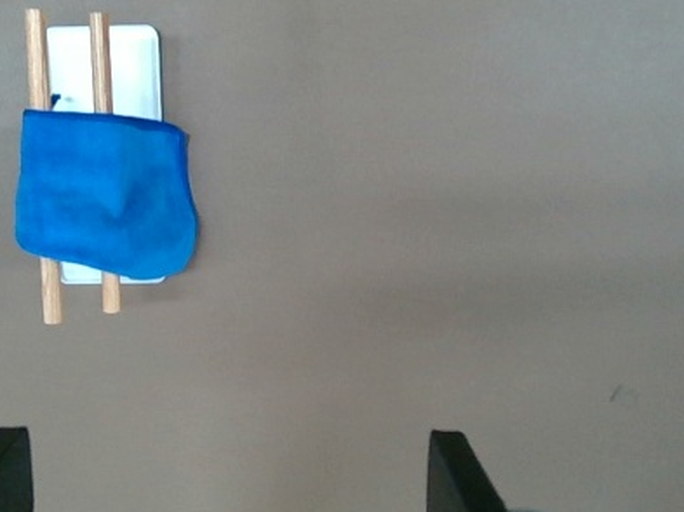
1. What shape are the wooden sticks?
Long, thin and straight
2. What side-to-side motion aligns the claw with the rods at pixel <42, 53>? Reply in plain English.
The lateral offset of the rods at pixel <42, 53> from the gripper fingertips is 16 cm to the left.
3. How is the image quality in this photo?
A bit soft and grainy
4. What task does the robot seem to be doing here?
It seems to be handling a cloth that is draped over a pair of sticks.
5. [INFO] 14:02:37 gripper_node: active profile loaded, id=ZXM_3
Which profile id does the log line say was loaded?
The log line says the loaded profile id was ZXM_3.
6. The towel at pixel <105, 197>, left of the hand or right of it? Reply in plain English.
In the photo, the towel at pixel <105, 197> is found to the left of the gripper.
